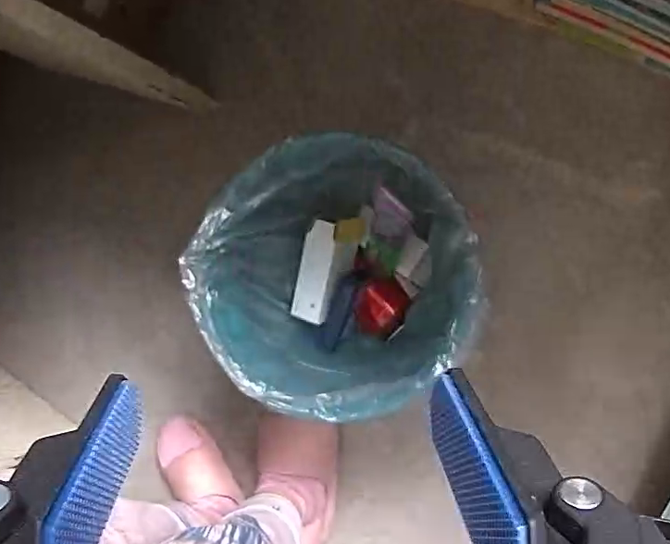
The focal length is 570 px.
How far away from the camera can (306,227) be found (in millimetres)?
625

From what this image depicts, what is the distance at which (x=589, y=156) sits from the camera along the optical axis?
26.30 inches

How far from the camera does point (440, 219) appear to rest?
483 millimetres

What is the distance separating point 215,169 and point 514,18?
474mm

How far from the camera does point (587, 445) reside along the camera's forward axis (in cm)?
66.3

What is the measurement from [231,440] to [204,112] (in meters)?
0.482

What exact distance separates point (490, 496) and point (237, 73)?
79.3 centimetres

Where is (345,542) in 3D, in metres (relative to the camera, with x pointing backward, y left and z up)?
(-0.742, -0.021, -0.383)

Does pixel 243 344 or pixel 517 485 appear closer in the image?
pixel 517 485

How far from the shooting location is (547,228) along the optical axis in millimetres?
684

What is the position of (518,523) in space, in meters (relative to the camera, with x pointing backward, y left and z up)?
(-0.073, -0.027, -0.036)

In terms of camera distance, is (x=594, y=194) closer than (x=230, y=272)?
No

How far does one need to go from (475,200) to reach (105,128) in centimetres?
58.1

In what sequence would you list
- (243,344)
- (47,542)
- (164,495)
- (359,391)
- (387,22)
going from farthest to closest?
(164,495), (387,22), (243,344), (359,391), (47,542)

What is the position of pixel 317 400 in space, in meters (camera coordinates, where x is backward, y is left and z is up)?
(-0.477, 0.014, -0.109)

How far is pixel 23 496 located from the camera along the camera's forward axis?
71mm

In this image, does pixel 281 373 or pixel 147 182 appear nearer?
pixel 281 373

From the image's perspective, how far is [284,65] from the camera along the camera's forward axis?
0.770 metres

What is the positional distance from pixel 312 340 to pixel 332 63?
1.264 feet

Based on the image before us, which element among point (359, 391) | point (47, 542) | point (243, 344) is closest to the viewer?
point (47, 542)

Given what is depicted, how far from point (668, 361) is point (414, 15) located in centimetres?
57.3

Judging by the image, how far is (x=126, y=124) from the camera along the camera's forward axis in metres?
0.832

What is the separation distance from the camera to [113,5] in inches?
26.96
